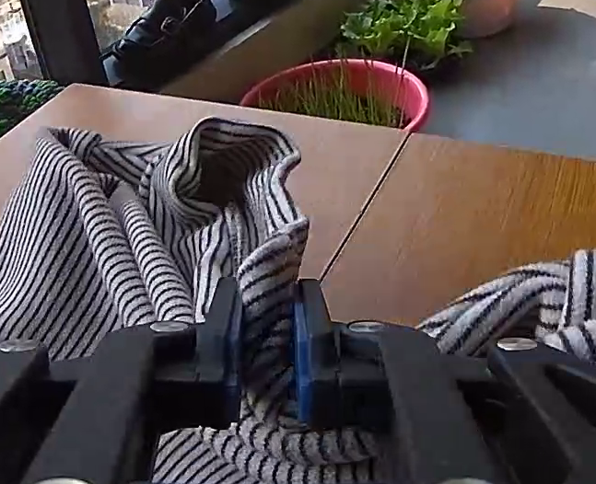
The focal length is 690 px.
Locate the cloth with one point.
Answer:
(111, 245)

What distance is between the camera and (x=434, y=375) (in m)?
0.089

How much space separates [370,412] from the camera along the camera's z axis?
9.8cm

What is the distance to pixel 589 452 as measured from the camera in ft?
0.207

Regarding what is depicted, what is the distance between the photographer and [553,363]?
8.8 centimetres

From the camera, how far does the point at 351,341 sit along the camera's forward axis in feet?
0.346
